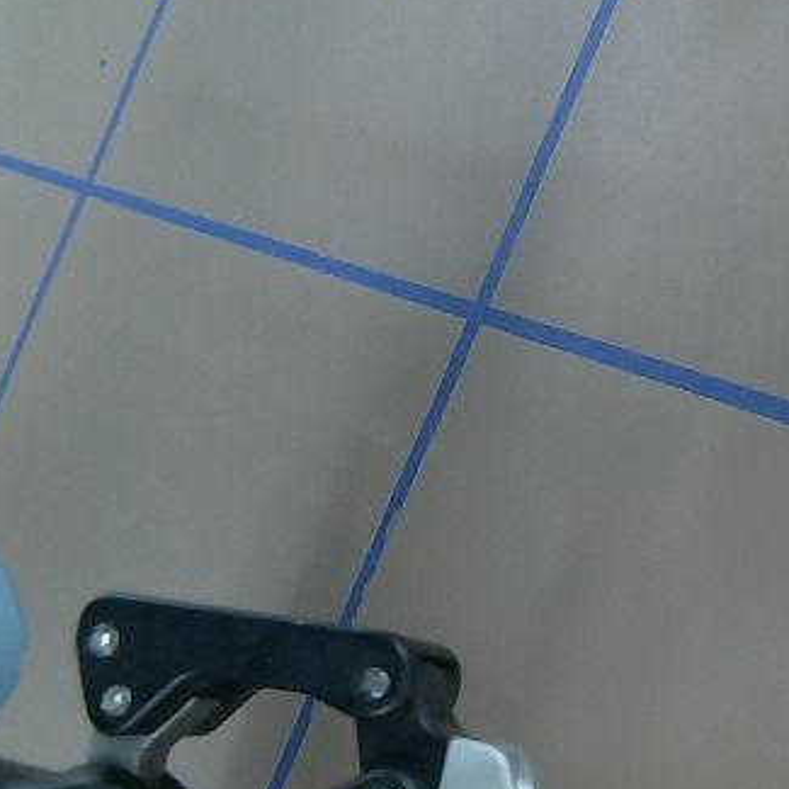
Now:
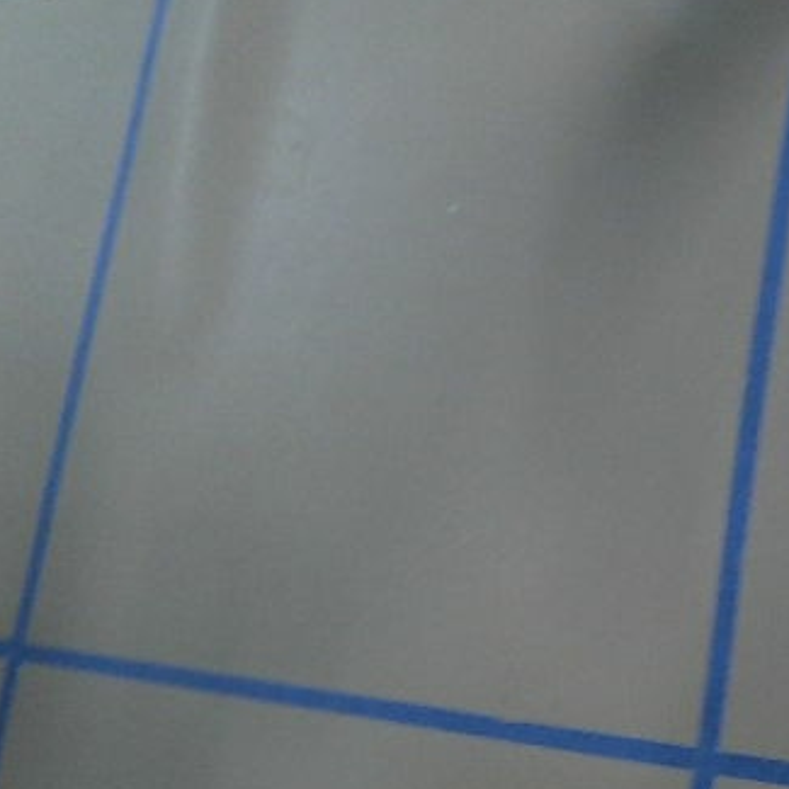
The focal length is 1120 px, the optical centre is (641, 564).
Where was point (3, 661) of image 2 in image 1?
[463, 320]
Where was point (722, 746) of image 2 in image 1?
out of view
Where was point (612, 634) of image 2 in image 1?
out of view
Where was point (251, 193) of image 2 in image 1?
out of view
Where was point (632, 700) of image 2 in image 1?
out of view
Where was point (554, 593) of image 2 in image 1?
out of view
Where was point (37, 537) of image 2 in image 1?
[522, 198]
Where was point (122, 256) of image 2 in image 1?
out of view
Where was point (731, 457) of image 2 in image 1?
out of view
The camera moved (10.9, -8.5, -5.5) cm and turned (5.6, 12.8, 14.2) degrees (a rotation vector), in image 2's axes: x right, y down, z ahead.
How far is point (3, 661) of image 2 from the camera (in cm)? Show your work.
Match in image 1: (463, 320)
Lens distortion: small
Without the rotation = (463, 320) rotated by (-5.6, -12.8, -14.2) degrees = (154, 505)
Shift in y = 505 - 661 = -156 px
Pixels from centre = 505 - 564 = -59 px
Depth = (focal length · move down - pixels from centre · move ahead) / shift = (1120 · (-8.5) - (-59) · (-5.5)) / (-156) = (-9520 - 324.5) / (-156) = -9844.5 / (-156) = 63.1 cm
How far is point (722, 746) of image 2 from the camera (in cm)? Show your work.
Match in image 1: out of view, so can't triangulate
Depth ≈ 47.2 cm
